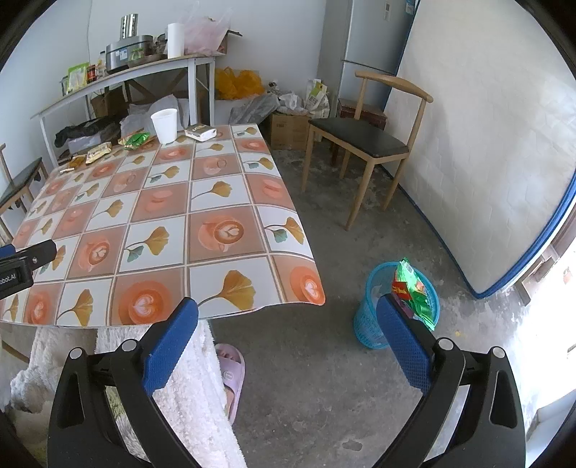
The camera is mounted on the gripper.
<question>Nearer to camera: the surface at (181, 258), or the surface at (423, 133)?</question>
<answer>surface at (181, 258)</answer>
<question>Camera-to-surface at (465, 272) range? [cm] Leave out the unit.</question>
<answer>85.6</answer>
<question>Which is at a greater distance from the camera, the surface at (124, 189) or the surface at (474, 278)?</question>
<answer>surface at (474, 278)</answer>
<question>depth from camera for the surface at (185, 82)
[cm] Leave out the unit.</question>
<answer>137.8</answer>
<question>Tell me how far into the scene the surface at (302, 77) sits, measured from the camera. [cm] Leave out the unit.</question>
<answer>177.3</answer>
